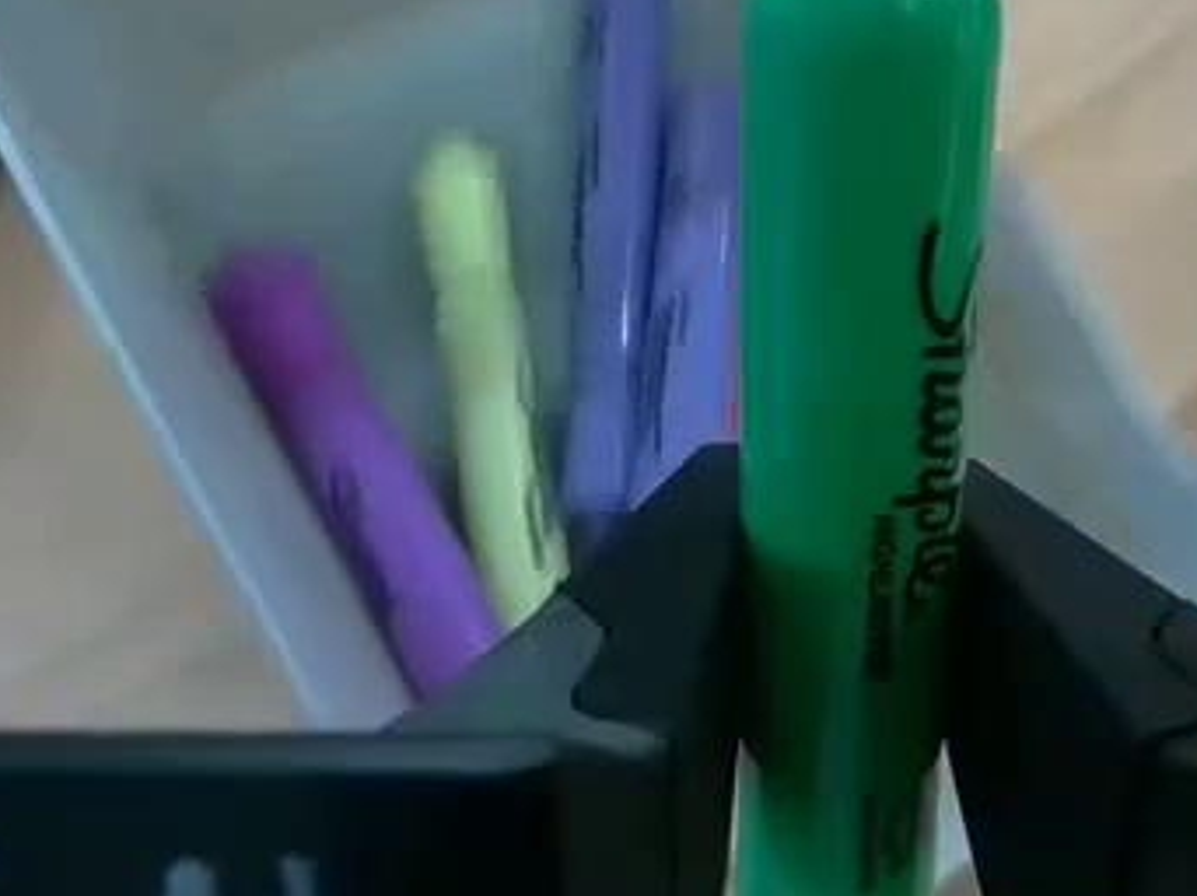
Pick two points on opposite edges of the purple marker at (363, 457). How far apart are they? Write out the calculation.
Physical span ~ 1.7 cm
Endpoints: (309, 486), (399, 439)
Apparent span = sqrt((399 - 309)**2 + (486 - 439)**2) = 102 px
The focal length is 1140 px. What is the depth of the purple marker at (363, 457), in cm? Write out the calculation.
Depth = focal length * physical span / apparent span = 1140 * 1.7 / 102 = 19.0 cm
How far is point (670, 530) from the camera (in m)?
0.085
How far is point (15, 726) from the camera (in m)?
0.196
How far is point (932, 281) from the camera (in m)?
0.074
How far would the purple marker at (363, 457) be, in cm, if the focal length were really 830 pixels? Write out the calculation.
Depth = focal length * physical span / apparent span = 830 * 1.7 / 102 = 13.8 cm
